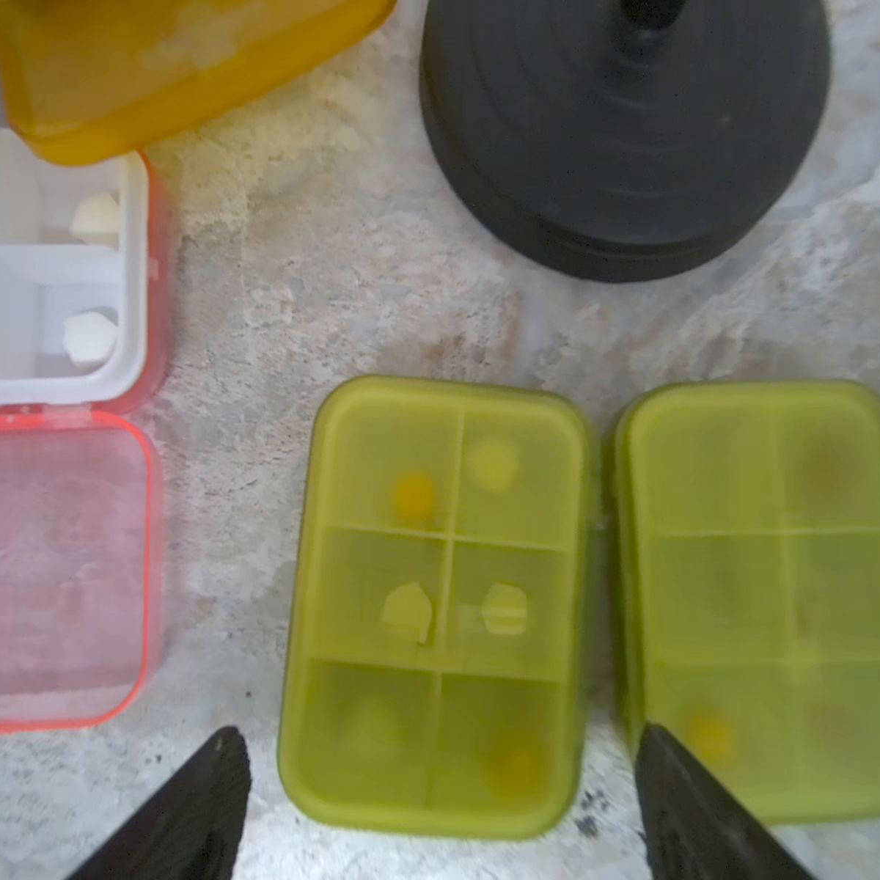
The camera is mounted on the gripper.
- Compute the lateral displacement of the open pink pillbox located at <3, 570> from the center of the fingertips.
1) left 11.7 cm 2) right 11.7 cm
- 1
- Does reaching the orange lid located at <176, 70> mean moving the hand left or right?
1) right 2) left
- 2
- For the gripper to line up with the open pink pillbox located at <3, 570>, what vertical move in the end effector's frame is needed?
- Up 0.5 cm
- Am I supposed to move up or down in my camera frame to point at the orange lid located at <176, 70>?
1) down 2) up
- 2
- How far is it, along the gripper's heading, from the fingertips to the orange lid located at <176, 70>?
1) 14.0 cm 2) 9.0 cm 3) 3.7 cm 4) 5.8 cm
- 2
